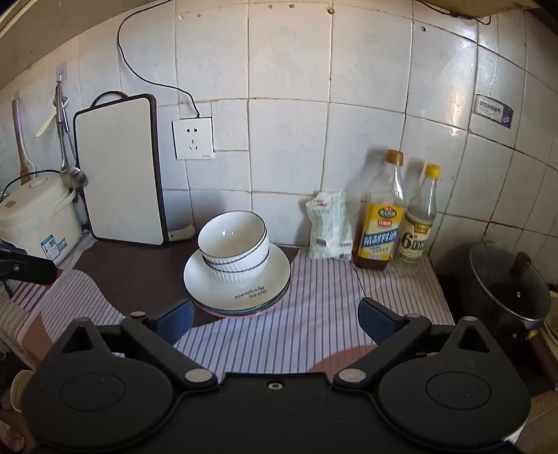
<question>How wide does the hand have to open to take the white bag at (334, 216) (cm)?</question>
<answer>approx. 9.6 centimeters</answer>
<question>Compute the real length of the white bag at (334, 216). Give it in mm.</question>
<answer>approx. 136 millimeters</answer>
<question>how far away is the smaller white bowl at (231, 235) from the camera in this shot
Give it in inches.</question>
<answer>approx. 17.9 inches</answer>
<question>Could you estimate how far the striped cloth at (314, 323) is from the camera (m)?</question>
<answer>approx. 0.427 meters</answer>
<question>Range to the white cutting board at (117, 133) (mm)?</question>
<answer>approx. 470 millimeters</answer>
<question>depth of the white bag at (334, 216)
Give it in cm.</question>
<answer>approx. 53.0 centimeters</answer>
